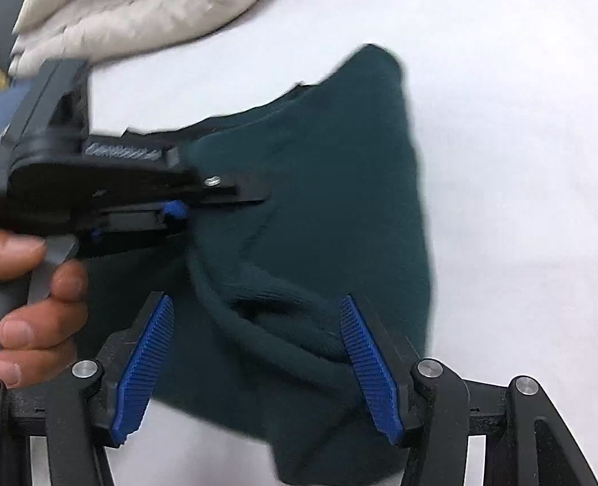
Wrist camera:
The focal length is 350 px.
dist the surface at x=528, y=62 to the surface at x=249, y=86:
35 cm.
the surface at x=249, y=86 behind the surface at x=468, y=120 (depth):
13 cm.
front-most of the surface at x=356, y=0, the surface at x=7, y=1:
The surface at x=356, y=0.
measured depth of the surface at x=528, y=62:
31 cm.
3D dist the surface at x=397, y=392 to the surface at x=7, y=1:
200 cm.
